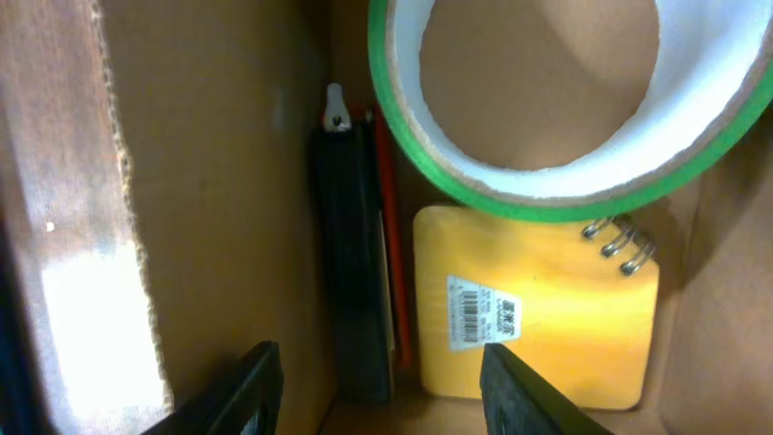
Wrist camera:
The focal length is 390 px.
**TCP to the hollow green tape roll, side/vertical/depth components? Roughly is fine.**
right 7 centimeters, up 6 centimeters and forward 2 centimeters

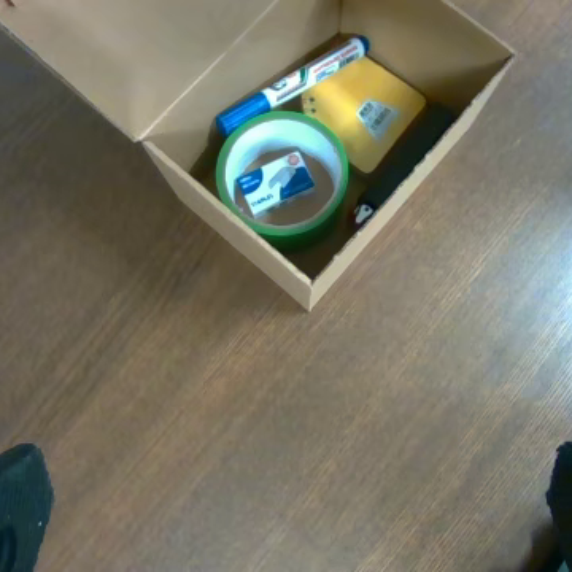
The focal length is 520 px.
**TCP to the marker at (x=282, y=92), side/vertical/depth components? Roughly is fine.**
left 2 centimeters, up 4 centimeters and forward 32 centimeters

